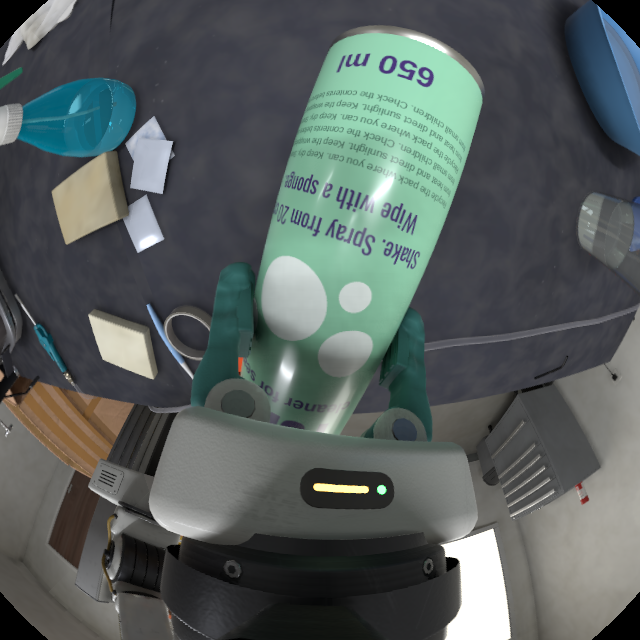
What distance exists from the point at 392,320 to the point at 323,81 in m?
0.09

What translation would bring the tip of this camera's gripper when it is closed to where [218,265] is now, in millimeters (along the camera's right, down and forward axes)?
(-120, -54, 150)

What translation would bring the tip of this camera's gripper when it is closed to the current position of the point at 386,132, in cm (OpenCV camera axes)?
(1.6, -4.2, -6.9)

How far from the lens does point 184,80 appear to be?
0.15m

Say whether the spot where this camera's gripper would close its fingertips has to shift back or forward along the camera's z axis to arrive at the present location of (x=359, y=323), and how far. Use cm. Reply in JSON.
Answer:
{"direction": "back", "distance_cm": 4.1}

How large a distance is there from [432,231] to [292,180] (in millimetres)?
48

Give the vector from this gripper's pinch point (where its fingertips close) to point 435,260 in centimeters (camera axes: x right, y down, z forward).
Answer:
(13.1, -6.0, 14.2)

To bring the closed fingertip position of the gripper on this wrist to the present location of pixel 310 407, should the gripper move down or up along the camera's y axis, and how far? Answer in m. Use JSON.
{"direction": "down", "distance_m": 0.044}

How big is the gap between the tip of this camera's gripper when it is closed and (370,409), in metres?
0.35

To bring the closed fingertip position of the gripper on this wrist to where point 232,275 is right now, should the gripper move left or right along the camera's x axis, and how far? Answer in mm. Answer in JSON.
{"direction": "left", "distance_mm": 38}

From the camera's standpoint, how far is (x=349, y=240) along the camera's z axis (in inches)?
2.72

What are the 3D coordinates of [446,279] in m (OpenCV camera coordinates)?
(0.153, -0.049, 0.278)

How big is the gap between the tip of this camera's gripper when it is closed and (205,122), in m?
0.23

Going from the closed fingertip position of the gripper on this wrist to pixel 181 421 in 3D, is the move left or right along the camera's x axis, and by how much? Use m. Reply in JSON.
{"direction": "left", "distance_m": 0.029}

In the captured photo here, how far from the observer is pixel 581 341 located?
0.34 metres

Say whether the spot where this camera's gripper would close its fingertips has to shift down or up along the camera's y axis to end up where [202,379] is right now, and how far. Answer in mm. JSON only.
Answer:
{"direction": "down", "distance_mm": 26}

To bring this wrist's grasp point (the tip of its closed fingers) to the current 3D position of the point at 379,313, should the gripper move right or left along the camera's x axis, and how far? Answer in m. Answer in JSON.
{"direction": "right", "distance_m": 0.017}

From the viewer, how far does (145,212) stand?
227 mm

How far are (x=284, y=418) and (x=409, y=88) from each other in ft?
0.42

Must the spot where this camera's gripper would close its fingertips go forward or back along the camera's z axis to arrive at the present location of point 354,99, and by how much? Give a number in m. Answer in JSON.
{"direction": "back", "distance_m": 0.070}
